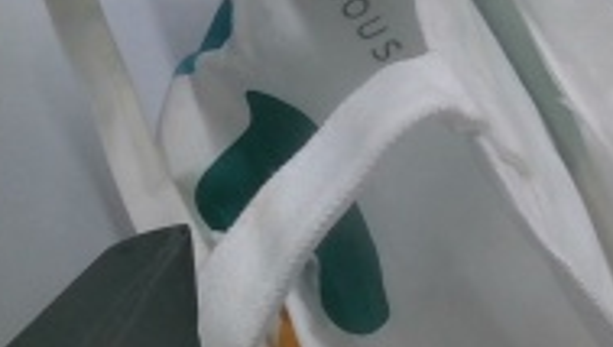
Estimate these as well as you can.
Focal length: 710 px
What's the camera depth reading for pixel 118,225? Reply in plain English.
Depth: 0.350 meters.
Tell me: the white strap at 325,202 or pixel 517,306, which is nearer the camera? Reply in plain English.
The nearer one is the white strap at 325,202.
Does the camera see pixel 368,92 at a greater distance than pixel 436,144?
no
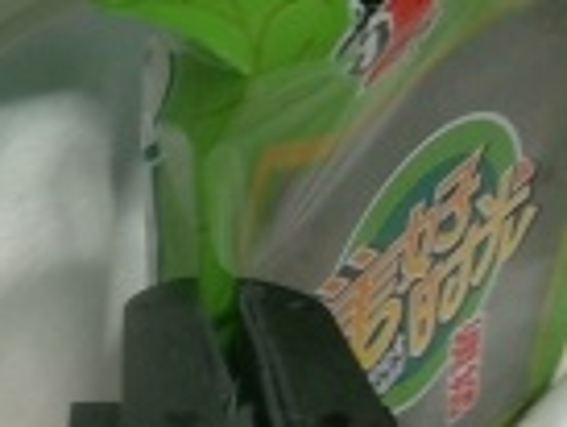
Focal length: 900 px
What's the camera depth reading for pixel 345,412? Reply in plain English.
Depth: 0.080 meters.
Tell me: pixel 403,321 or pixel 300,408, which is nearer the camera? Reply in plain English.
The nearer one is pixel 300,408.
